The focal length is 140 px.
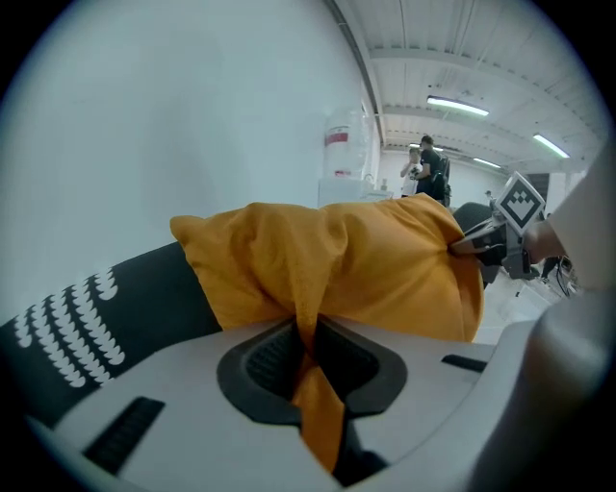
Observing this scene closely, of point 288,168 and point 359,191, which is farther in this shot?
point 359,191

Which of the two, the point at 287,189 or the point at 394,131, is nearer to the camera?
the point at 287,189

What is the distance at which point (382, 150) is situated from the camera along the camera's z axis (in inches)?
195.05

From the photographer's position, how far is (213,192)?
0.393 m

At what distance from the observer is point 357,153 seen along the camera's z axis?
2.786 feet

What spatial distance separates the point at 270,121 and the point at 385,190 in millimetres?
1786

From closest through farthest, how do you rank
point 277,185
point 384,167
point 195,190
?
1. point 195,190
2. point 277,185
3. point 384,167

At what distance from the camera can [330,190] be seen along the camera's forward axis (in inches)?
37.03

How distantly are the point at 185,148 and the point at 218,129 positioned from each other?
0.127 m

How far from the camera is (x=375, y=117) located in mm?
3035

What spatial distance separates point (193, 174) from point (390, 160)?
6.559 m

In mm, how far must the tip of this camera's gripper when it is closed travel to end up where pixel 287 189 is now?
687

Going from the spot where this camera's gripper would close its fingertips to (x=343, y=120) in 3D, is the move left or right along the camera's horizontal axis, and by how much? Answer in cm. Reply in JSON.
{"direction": "right", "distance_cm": 22.7}

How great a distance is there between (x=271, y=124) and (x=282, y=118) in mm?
86

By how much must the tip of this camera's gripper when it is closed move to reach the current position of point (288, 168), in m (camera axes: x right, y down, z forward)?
(-0.102, -0.425, 0.565)

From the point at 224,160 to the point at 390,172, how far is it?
6.234m

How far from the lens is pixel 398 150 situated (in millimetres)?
4633

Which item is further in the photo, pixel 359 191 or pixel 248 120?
pixel 359 191

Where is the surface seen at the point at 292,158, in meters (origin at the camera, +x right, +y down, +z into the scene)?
(-0.077, -0.435, 0.678)

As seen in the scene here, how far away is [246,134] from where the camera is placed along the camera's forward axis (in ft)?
1.409

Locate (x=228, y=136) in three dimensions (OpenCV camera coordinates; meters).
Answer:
(-0.254, -0.346, 0.377)

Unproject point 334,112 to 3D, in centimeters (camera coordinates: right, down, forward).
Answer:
(18.6, -89.4, 79.2)

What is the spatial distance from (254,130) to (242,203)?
0.287 meters

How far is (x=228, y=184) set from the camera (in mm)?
433

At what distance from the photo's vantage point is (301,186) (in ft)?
2.653

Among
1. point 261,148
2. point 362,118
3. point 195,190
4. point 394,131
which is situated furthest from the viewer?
point 394,131
